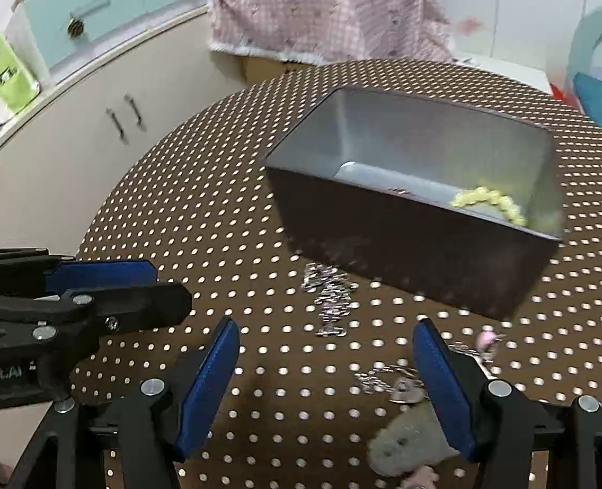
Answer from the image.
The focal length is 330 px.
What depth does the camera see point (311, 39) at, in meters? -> 0.847 m
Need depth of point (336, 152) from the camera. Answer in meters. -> 0.229 m
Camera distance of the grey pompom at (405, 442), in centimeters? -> 11.8 cm
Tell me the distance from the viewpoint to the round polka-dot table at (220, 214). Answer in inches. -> 9.6 in
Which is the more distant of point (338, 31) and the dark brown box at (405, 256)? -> point (338, 31)
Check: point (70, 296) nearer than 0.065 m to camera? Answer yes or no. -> no
